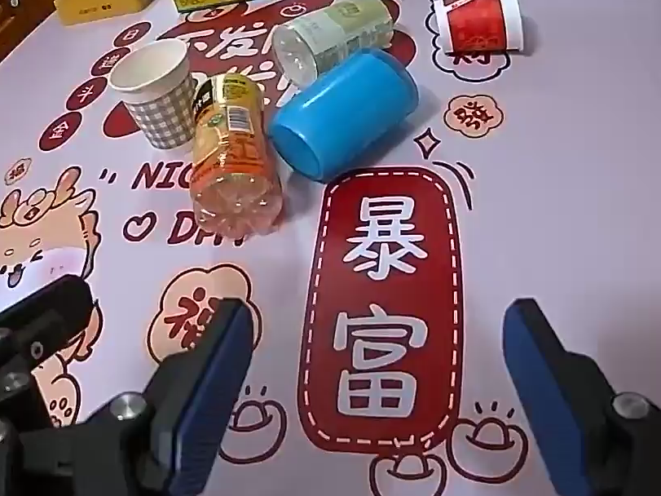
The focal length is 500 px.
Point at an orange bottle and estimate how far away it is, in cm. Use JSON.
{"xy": [234, 149], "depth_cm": 32.1}
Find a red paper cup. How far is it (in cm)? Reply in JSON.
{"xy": [481, 19], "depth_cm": 43.6}
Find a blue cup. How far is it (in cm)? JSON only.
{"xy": [345, 121], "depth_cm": 35.2}
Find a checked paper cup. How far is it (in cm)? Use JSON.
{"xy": [155, 95], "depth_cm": 36.3}
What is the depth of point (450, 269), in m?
0.31
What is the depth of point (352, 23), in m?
0.44
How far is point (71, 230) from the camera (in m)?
0.37
